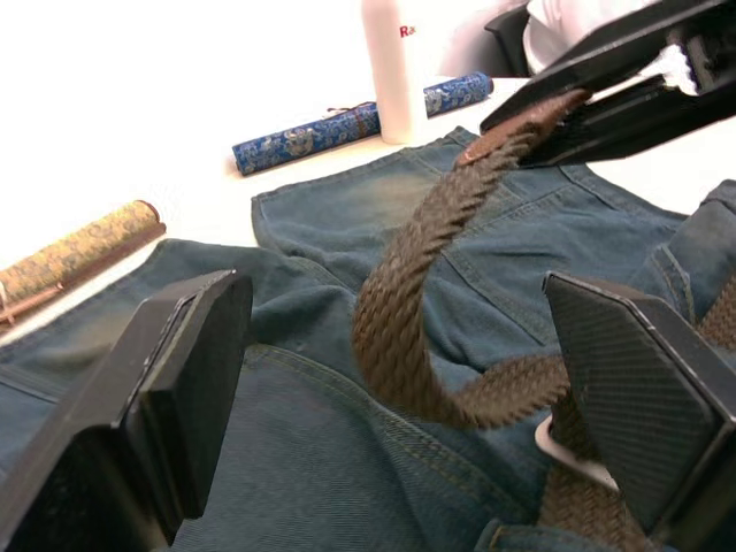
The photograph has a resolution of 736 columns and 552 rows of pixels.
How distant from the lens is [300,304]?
293mm

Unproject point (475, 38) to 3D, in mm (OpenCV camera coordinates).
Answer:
(217, -472, 890)

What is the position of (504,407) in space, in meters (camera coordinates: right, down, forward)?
(0.040, 0.039, 0.131)

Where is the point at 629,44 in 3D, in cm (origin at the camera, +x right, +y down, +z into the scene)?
(7.4, -6.5, 12.4)

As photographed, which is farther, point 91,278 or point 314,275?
point 91,278

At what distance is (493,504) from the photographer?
176mm

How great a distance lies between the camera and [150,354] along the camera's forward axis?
0.062 m

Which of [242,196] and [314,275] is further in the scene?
[242,196]

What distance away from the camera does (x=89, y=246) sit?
444 millimetres

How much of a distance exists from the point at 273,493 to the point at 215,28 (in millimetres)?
567

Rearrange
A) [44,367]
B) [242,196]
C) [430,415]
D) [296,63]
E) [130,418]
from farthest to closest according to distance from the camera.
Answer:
1. [296,63]
2. [242,196]
3. [44,367]
4. [430,415]
5. [130,418]

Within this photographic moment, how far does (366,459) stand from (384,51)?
0.486 metres

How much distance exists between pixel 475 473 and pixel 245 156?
0.506 m

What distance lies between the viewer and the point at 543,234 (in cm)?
34.1

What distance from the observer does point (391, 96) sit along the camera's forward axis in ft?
1.868

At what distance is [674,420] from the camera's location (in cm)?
6.3

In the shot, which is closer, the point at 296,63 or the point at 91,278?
the point at 91,278

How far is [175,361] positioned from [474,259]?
28.8cm

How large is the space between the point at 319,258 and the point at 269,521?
0.197 meters

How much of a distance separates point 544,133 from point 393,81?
476mm

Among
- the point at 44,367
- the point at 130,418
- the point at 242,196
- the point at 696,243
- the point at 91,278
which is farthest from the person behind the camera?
the point at 242,196

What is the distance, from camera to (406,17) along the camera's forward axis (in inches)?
20.77

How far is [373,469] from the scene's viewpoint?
0.697 ft
